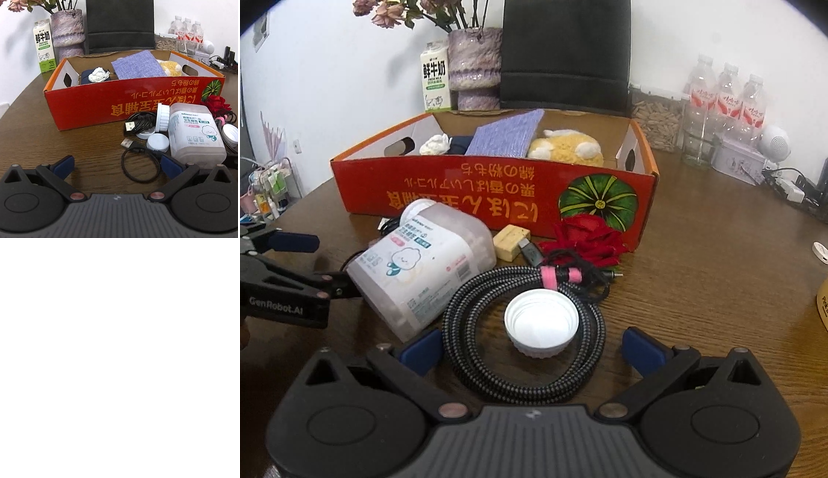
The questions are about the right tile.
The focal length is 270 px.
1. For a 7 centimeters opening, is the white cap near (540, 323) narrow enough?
yes
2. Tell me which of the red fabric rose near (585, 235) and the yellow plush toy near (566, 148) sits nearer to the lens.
red fabric rose
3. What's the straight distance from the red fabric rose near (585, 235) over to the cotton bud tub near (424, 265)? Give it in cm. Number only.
10.4
